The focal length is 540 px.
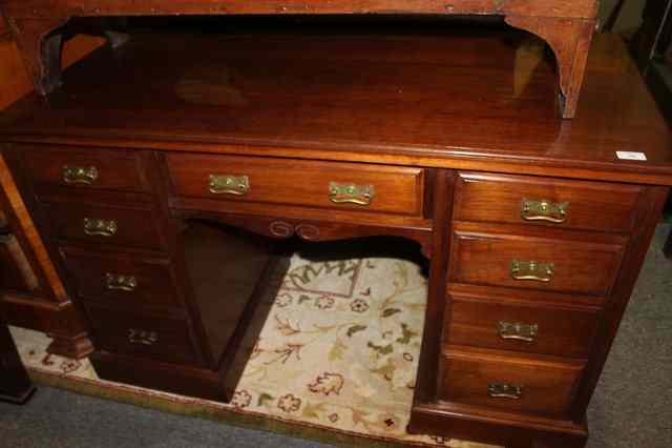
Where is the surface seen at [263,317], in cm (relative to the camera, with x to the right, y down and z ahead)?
(-28, 35, 205)

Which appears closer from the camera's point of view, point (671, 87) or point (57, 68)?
point (57, 68)

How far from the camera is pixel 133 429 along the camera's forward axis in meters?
1.70

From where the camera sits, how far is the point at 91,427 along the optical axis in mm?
1709

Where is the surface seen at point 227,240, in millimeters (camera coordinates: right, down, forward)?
(-354, 53, 1758)

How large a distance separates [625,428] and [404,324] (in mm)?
754

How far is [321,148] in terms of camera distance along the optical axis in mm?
1113

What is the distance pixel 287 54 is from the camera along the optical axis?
152cm

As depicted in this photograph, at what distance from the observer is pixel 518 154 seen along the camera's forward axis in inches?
40.8

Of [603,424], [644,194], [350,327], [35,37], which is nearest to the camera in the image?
[644,194]

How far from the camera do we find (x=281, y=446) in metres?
1.62

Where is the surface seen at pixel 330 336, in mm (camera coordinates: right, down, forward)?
(-21, 406, 1960)

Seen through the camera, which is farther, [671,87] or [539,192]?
[671,87]

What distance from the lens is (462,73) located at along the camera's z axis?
1.35m

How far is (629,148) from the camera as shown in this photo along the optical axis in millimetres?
1035

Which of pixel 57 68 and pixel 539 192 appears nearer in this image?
pixel 539 192

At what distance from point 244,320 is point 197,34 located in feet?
3.19

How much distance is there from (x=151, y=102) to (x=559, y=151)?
3.08 ft

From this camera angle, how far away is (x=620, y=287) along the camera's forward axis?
3.92 ft

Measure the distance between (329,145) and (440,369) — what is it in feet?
2.40

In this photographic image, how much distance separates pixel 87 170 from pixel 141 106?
21 cm

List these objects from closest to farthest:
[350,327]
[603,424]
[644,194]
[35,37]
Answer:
[644,194] → [35,37] → [603,424] → [350,327]

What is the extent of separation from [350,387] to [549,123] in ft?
3.50
